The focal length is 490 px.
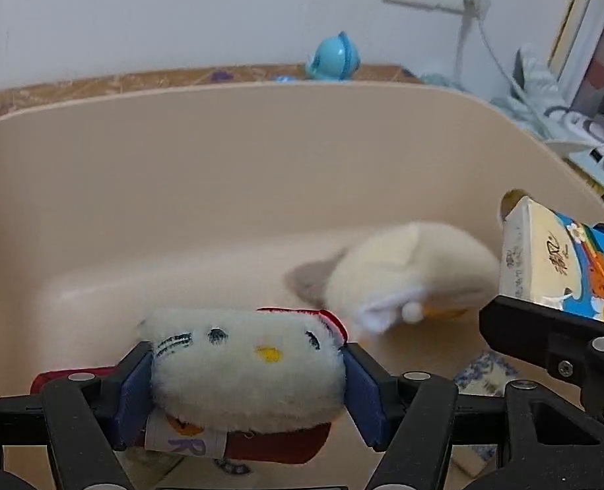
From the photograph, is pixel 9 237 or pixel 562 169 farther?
pixel 562 169

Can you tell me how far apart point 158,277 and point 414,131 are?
0.176 m

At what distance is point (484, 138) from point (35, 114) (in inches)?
9.81

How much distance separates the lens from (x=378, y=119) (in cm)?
27.8

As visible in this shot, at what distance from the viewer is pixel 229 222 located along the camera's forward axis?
0.932ft

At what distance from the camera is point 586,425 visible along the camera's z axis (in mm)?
77

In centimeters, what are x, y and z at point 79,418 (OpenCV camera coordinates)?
(-4.0, 3.2, 8.0)

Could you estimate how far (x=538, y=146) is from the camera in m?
0.257

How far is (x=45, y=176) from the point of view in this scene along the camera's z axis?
0.689 feet

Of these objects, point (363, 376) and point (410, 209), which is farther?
point (410, 209)

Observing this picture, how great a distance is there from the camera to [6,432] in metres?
0.082

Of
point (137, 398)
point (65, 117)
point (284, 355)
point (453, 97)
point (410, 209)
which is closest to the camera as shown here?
point (137, 398)

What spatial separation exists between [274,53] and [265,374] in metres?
0.474

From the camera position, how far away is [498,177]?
0.936 ft

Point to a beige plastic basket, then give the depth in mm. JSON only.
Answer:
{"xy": [185, 148], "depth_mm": 238}

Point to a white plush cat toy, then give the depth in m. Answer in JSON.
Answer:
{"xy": [245, 373], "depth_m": 0.129}

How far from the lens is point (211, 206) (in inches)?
10.65

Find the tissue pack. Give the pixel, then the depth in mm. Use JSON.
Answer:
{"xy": [568, 271], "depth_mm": 149}

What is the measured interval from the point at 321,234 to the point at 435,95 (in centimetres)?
11.4

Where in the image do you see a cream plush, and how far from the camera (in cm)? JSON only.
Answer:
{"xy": [411, 277], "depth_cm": 25.2}

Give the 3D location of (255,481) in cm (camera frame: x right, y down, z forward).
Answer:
(-1.8, 10.3, 19.7)
